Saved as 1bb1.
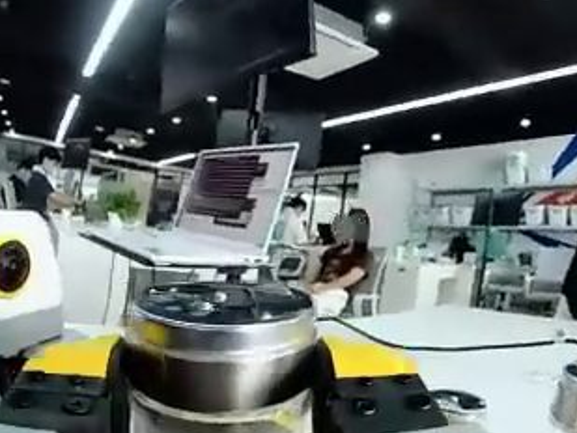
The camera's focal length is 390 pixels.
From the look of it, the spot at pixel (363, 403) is 8 cm from the camera.
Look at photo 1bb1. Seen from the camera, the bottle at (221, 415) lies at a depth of 8 cm.
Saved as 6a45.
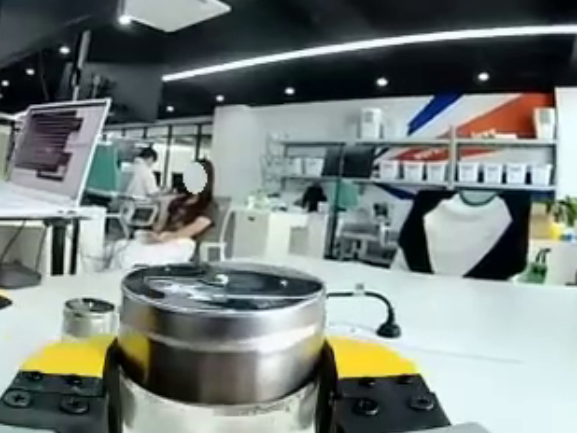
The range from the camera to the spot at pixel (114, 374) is 9 cm.
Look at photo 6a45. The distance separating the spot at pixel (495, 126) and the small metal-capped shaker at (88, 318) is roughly 530 cm.
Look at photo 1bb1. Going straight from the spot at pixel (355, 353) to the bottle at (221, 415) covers 4 cm.
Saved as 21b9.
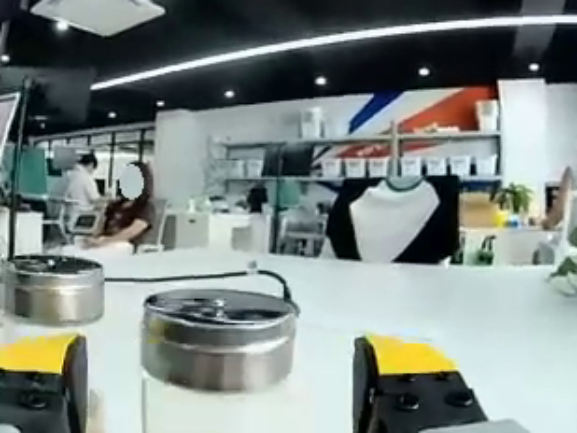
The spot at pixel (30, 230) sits 188 cm from the camera.
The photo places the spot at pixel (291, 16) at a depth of 378 cm.
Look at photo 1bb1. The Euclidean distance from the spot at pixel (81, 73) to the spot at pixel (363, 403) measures 568 cm.
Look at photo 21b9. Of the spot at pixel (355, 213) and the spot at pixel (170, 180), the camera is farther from the spot at pixel (170, 180).
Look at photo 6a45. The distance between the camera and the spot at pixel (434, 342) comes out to 52 cm.
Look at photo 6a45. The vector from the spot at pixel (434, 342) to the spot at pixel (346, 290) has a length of 33 cm.
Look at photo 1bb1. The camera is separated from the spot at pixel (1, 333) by 12 cm.
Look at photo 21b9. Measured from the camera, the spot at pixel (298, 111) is 565 cm away.
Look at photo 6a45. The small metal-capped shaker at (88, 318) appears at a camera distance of 26 cm.
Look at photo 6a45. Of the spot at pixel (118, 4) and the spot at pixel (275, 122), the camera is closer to the spot at pixel (118, 4).
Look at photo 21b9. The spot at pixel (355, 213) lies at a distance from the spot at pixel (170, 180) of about 469 cm.
